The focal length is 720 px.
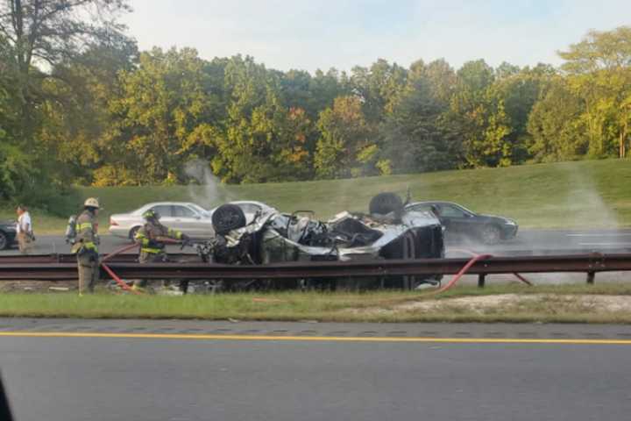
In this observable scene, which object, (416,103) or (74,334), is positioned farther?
(416,103)

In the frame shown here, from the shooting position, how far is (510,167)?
163 feet

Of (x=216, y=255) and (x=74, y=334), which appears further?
(x=216, y=255)

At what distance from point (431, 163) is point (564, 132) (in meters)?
11.5

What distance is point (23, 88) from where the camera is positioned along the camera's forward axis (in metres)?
36.1

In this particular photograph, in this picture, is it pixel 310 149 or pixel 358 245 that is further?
pixel 310 149

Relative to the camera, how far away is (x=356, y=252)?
12.0 meters

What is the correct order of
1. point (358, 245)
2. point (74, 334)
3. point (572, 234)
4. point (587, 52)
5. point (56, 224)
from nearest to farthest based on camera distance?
point (74, 334) < point (358, 245) < point (572, 234) < point (56, 224) < point (587, 52)

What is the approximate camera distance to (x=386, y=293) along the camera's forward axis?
448 inches

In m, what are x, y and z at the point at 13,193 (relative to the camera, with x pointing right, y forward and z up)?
(-16.65, 39.50, 0.94)

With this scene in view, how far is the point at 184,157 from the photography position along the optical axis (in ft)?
224

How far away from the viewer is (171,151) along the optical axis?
67750mm

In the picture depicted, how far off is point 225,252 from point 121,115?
58.1 metres

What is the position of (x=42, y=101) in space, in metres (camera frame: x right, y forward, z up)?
(-14.60, 38.31, 5.84)

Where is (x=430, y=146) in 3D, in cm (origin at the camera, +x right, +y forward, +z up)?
(956, 5944, 535)

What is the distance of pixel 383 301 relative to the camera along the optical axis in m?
10.4

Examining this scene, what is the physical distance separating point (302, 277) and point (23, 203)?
3273 cm

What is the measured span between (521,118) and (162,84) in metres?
35.1

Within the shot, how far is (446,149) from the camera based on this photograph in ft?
201

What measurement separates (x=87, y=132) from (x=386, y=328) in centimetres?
3411

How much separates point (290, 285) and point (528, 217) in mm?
25042

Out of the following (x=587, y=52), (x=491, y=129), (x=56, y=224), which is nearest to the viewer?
(x=56, y=224)

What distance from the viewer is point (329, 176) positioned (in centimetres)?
6606
